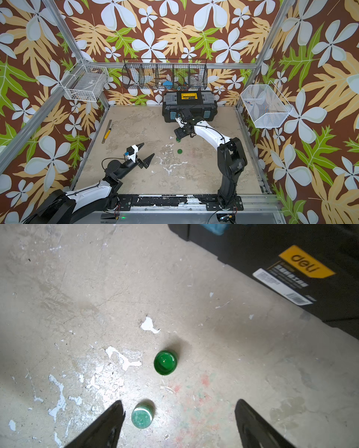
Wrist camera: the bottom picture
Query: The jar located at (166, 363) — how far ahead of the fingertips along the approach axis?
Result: Along the gripper's pointing direction, the jar located at (166, 363) lies ahead of the fingertips by 0.078 metres.
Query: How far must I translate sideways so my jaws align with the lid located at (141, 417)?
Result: The side offset from the fingertips to the lid located at (141, 417) works out to 0.058 metres to the left.
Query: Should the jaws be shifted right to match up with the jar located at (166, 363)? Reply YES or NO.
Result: NO
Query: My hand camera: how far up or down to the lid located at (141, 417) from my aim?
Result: According to the wrist camera, the lid located at (141, 417) sits relative to the claw's center line at 0.102 metres down.
